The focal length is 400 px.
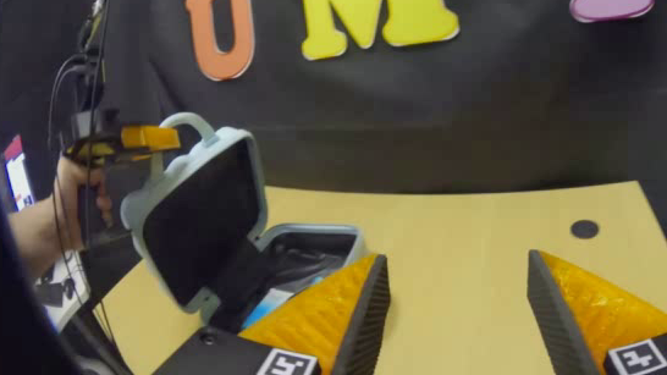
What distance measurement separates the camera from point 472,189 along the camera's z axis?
846 mm

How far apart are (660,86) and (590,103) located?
0.146 metres

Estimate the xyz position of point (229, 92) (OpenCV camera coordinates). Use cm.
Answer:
(-29.9, -28.2, 106.1)

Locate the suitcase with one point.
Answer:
(213,225)

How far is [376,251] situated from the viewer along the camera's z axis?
0.783m

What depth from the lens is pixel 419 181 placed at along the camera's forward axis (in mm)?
896

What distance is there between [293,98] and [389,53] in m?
0.285

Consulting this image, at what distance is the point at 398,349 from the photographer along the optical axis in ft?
1.803

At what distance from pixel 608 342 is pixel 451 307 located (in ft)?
1.792

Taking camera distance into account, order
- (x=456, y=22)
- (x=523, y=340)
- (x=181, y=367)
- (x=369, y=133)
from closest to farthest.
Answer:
(x=181, y=367)
(x=523, y=340)
(x=456, y=22)
(x=369, y=133)

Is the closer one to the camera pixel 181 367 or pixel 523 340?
pixel 181 367

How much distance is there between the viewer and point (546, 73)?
0.624 m

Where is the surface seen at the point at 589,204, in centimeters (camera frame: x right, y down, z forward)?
(49.7, 5.3, 67.9)

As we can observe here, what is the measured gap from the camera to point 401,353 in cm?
54.1

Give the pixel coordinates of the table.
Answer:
[478,337]

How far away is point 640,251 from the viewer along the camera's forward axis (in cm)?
52.2

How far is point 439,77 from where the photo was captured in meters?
0.732

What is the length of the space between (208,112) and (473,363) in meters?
1.014

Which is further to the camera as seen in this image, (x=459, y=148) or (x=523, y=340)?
(x=459, y=148)
